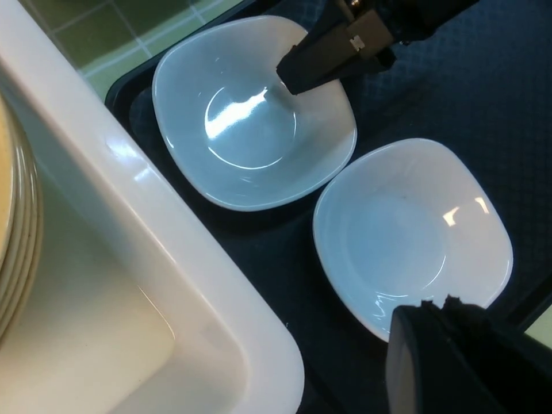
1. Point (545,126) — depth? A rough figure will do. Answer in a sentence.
That's 42 cm.
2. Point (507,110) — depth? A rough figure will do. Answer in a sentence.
That's 41 cm.
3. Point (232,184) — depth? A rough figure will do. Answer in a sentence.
That's 34 cm.
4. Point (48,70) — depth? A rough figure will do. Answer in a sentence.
That's 21 cm.
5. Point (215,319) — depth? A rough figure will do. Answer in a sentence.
That's 21 cm.
